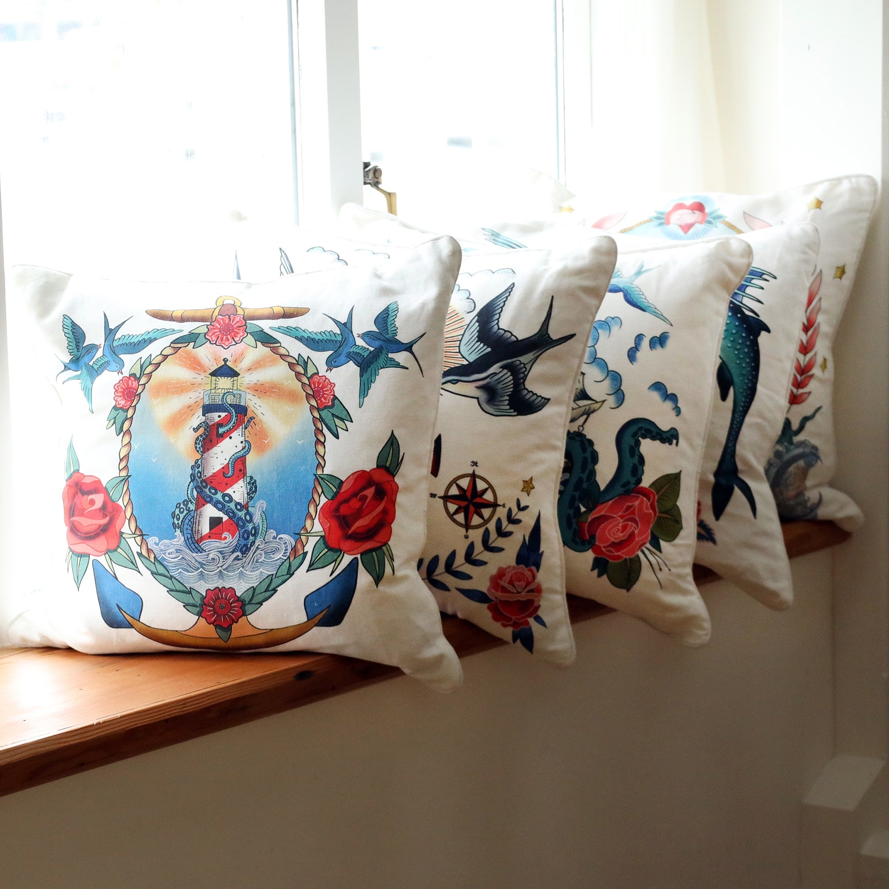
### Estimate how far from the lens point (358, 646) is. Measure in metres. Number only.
1.26

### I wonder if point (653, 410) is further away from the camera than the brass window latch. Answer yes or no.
No

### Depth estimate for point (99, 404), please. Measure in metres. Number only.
1.31

